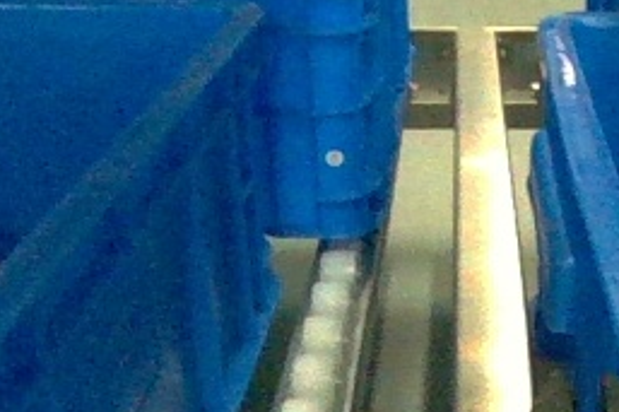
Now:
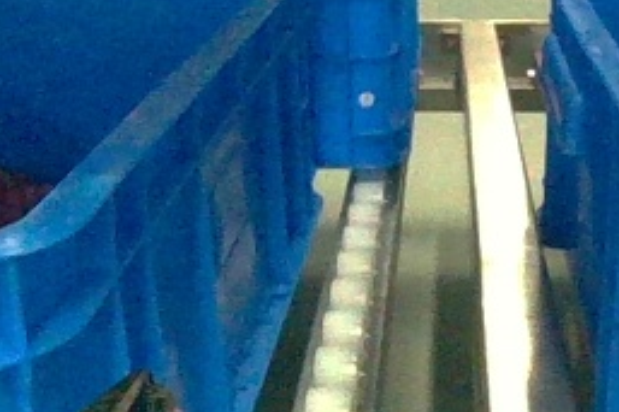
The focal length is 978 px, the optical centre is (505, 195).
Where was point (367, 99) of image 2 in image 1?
[335, 159]
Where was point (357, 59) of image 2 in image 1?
[322, 114]
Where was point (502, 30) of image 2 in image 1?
[503, 38]
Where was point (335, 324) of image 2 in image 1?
out of view
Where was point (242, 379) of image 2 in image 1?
out of view
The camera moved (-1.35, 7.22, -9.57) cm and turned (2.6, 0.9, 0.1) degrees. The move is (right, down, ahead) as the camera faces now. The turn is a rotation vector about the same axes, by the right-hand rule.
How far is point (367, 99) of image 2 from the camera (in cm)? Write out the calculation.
In image 1: (335, 159)
Lens distortion: small
Corrected for the turn = (335, 159) rotated by (-2.6, -0.9, -0.1) degrees = (319, 204)
Parallax in y = 204 - 99 = 105 px
Pixels from centre = 204 - 195 = 9 px
Depth = (focal length * move down - pixels from centre * move ahead) / parallax = (978 * 7.22 - 9 * (-9.57)) / 105 = (7061.16 - (-86.13)) / 105 = 7147.29 / 105 = 68.1 cm
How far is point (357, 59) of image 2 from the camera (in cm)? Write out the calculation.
In image 1: (322, 114)
Lens distortion: small
Corrected for the turn = (322, 114) rotated by (-2.6, -0.9, -0.1) degrees = (306, 159)
Parallax in y = 159 - 59 = 100 px
Pixels from centre = 159 - 195 = -36 px
Depth = (focal length * move down - pixels from centre * move ahead) / parallax = (978 * 7.22 - (-36) * (-9.57)) / 100 = (7061.16 - 344.52) / 100 = 6716.64 / 100 = 67.2 cm
